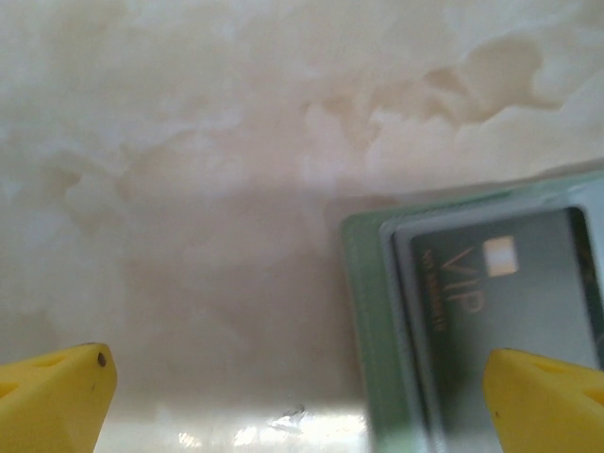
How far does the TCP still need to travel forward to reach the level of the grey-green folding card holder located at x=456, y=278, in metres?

0.026

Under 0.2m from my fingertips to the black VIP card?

Yes

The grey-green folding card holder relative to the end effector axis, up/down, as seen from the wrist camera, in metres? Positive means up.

0.009

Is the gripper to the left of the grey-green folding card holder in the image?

Yes

